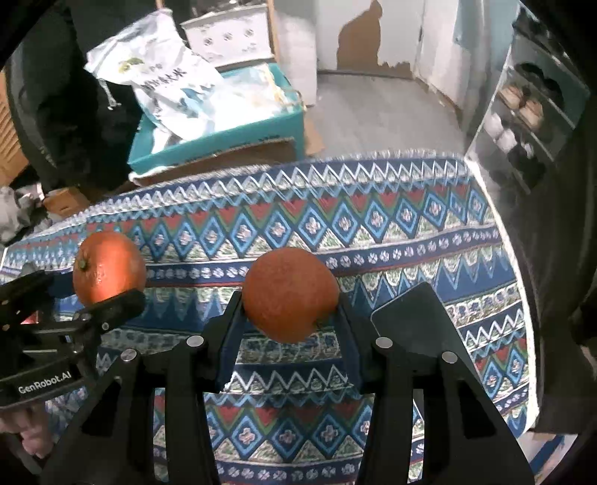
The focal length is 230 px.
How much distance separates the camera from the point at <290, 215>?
The camera is 0.242 m from the point at <290, 215>.
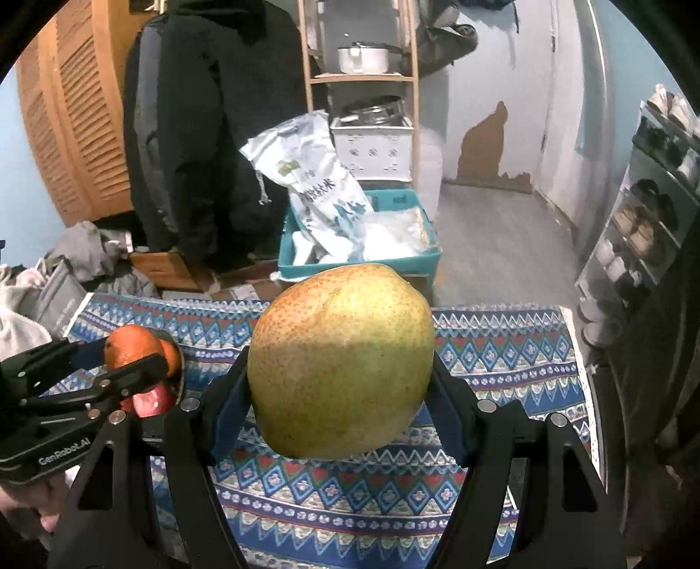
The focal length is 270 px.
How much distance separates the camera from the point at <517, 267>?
The camera is 0.989 m from the point at <517, 267>.
